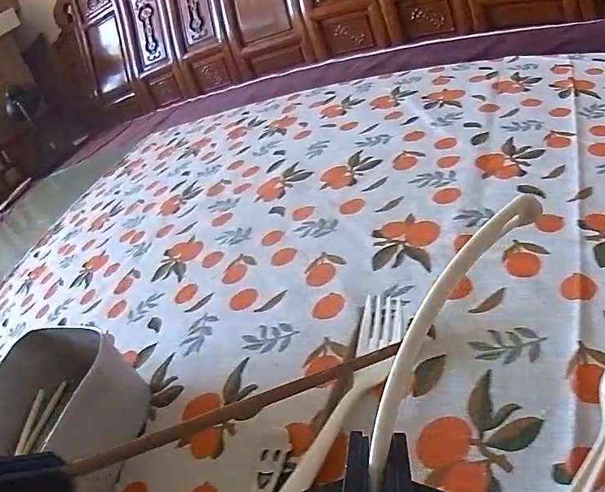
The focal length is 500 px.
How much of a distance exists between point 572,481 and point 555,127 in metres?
0.31

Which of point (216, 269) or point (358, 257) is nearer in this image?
point (358, 257)

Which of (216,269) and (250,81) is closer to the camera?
(216,269)

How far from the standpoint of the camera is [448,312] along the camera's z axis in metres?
0.26

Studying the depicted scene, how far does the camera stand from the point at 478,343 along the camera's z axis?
232mm

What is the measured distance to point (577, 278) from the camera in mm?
238

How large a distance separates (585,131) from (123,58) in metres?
1.72

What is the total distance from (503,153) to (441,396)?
22.9 centimetres

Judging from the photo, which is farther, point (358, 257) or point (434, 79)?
point (434, 79)

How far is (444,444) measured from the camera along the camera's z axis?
195 mm

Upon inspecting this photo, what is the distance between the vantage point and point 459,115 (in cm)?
45.1

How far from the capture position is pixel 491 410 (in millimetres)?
199

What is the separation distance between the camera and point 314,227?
379 millimetres

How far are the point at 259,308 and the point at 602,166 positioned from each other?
0.26 meters

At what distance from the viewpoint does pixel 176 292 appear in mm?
385

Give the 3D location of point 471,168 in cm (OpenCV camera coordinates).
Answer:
(12.7, -6.2, 36.4)

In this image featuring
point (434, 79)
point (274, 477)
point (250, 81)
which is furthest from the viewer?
point (250, 81)

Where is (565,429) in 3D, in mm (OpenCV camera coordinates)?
(108, 74, 176)

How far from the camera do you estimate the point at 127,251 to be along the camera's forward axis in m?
0.49

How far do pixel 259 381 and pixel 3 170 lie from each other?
188.1 centimetres

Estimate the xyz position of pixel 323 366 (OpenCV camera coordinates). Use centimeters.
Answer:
(1.1, 6.4, 26.0)

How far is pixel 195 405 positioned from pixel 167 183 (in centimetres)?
38.6

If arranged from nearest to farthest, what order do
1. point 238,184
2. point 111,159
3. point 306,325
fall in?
point 306,325
point 238,184
point 111,159
